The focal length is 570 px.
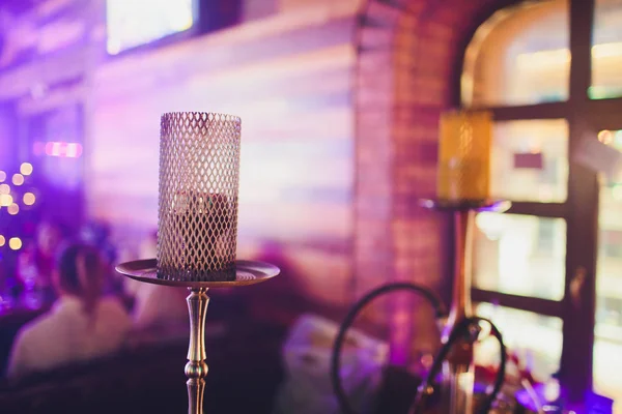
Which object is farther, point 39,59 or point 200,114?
point 39,59

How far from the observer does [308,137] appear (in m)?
2.72

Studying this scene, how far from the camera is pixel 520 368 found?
1878 mm

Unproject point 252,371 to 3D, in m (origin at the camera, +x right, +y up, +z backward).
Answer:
(-0.25, -0.70, -2.44)

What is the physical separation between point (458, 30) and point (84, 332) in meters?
1.95

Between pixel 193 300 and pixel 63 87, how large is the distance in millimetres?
4866

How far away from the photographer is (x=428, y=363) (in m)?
2.07

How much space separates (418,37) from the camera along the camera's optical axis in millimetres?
2320

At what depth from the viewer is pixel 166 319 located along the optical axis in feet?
8.55

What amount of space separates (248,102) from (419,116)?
3.45 feet

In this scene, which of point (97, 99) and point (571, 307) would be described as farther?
point (97, 99)

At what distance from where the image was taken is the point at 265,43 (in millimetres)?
2916

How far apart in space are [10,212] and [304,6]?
3756 mm

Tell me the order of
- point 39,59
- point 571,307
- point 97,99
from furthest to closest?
point 39,59 → point 97,99 → point 571,307

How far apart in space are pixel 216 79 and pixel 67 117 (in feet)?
8.45

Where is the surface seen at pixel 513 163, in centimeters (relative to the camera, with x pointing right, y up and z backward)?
(81, 18, -228)

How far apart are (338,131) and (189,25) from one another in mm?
1247

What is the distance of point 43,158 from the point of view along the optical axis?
223 inches

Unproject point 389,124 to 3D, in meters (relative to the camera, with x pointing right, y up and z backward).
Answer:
(0.32, 0.34, -2.32)

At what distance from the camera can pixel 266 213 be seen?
2.99m

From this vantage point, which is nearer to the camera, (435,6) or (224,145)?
(224,145)

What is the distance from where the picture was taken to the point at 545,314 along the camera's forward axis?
2.18m

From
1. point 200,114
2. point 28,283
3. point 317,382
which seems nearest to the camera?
point 200,114
